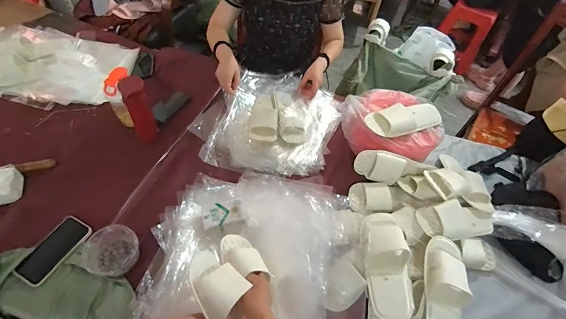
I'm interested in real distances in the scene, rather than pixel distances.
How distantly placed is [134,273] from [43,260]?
0.674ft

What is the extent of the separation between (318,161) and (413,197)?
11.76 inches

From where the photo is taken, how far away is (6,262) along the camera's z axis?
663 mm

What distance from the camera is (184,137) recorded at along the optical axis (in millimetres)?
917

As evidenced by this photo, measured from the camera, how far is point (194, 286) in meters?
0.530

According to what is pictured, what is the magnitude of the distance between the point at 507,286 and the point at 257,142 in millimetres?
784

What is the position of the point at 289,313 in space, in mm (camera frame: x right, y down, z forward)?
(14, 339, 648)

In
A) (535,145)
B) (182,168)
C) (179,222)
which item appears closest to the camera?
(179,222)

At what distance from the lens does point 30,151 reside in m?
0.836

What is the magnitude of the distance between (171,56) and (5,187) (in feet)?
2.098

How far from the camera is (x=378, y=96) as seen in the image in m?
0.993

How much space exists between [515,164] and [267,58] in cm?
97.8

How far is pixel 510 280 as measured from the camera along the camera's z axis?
761 millimetres

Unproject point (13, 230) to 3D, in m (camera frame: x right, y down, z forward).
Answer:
(-0.655, 0.171, 0.712)

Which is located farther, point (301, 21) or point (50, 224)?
point (301, 21)

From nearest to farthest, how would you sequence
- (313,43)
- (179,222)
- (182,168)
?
(179,222), (182,168), (313,43)

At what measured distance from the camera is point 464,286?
2.289 feet

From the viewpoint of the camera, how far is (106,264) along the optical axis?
0.677 m

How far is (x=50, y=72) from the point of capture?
3.187 feet

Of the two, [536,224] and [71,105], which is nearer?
[536,224]

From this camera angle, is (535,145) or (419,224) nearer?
(419,224)

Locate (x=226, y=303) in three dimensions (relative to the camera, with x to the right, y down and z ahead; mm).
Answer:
(-102, 257, 523)

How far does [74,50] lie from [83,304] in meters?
0.901
